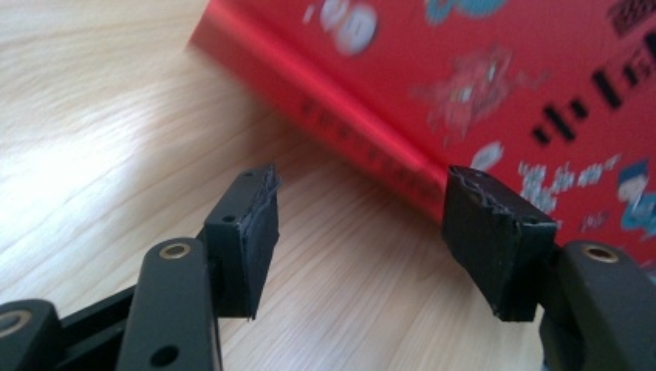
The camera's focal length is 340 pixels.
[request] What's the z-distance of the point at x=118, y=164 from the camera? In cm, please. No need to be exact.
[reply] 12 cm
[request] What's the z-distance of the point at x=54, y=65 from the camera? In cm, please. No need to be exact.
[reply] 12 cm
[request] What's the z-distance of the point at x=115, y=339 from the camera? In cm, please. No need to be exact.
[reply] 6 cm
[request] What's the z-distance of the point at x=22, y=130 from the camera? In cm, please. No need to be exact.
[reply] 11 cm
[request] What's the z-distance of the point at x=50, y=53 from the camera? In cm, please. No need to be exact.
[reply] 12 cm
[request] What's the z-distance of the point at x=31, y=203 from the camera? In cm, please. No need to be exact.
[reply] 10 cm
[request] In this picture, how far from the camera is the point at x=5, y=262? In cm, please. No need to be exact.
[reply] 9 cm
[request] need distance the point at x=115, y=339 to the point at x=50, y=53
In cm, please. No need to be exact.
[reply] 11 cm
